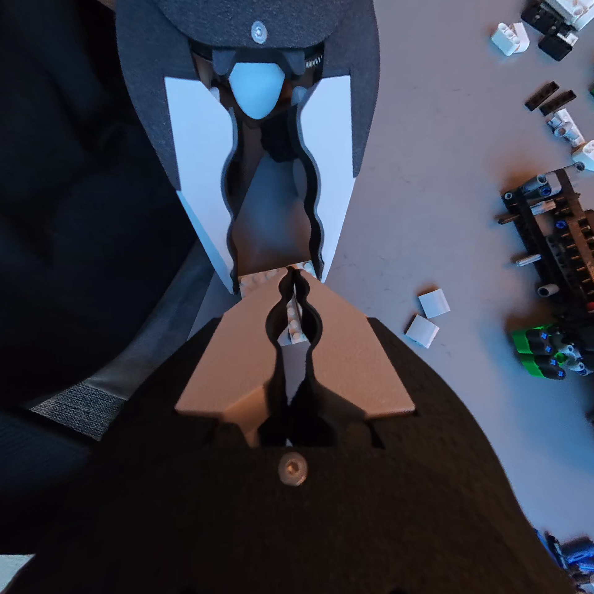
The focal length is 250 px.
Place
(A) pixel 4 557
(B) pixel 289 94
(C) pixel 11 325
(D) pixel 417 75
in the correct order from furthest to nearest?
(A) pixel 4 557 > (D) pixel 417 75 > (C) pixel 11 325 > (B) pixel 289 94

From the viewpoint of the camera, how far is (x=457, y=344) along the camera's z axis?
16.9 cm

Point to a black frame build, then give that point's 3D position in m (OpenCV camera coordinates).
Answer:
(559,231), at (0.178, -0.044, 0.169)

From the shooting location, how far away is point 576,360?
0.157 m

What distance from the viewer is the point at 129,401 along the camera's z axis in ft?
0.217

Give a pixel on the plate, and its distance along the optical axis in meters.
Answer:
[294,321], 0.158 meters

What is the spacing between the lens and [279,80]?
0.117 m

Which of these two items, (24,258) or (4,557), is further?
(4,557)

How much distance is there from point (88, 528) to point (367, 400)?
62 millimetres

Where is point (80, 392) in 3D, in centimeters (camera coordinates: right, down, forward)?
(-70.1, 31.0, 80.7)

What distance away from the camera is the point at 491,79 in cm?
20.0

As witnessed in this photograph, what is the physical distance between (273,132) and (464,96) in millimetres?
172

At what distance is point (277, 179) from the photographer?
6.93 inches

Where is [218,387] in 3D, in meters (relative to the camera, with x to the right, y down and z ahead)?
(-0.022, 0.025, 0.070)

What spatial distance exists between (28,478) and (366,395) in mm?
258

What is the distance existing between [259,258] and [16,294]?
6.75 inches

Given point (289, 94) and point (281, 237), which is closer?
point (289, 94)

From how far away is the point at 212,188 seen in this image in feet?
0.380

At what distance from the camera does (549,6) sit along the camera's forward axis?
21.1 centimetres
